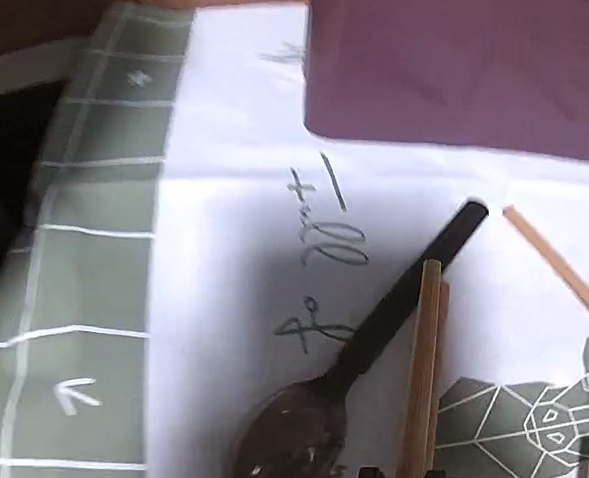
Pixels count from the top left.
depth from camera for the spot at pixel [171, 394]
Give it in mm. No need to be exact.
Answer:
~163 mm
Quick one: depth of the spot at pixel [265, 74], in mm? No need to be exact.
Answer:
~286 mm
I want to know how far the spot at pixel [217, 318] is from the spot at pixel [208, 2]. Give it in mm. No need to be exact.
Answer:
~255 mm
Give me the range from the camera to the spot at pixel [93, 269]. Give it in mm. No need to be exact.
Answer:
~187 mm
How far apart, point to point, are the spot at pixel [171, 394] and the spot at pixel [181, 153], in mm? No need to be exact.
Answer:
~121 mm
Depth of the spot at pixel [208, 2] minus depth of the spot at pixel [217, 318], in mm? No need to be exact.
Answer:
~150 mm
Camera-wise, the spot at pixel [460, 380] or the spot at pixel [181, 153], which is closer?
Answer:
The spot at pixel [460, 380]
